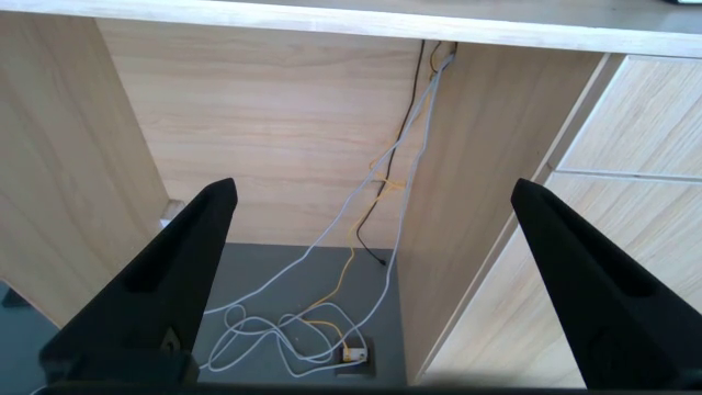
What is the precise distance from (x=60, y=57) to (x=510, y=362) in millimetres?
1074

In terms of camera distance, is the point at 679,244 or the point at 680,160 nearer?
the point at 680,160

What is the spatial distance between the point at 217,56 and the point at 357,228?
0.654 meters

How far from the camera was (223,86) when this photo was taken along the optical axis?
87.4 centimetres

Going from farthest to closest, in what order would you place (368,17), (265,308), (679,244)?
(265,308)
(679,244)
(368,17)

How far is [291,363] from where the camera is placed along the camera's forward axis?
1.056 m

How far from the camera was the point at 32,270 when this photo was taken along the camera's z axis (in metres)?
0.669

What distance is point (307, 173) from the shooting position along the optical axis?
1.063 m

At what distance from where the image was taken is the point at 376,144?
979 mm

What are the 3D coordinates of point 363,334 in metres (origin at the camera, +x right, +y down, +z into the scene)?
(0.029, 0.378, 1.115)

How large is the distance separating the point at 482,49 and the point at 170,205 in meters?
0.955

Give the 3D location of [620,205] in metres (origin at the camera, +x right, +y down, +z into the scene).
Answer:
(0.301, -0.003, 0.423)

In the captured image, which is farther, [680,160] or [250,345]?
[250,345]

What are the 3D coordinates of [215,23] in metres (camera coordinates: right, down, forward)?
(-0.105, -0.140, 0.281)

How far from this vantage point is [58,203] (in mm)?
708

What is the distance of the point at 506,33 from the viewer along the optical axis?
0.282 m

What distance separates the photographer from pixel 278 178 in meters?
1.076

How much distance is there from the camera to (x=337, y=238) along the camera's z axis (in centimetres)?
126.5

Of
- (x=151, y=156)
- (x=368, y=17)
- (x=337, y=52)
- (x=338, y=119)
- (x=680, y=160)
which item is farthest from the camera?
(x=151, y=156)

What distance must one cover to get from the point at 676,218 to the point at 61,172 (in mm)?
978

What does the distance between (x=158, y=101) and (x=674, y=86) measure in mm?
967

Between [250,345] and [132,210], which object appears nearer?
[132,210]

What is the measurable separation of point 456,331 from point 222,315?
0.744 meters
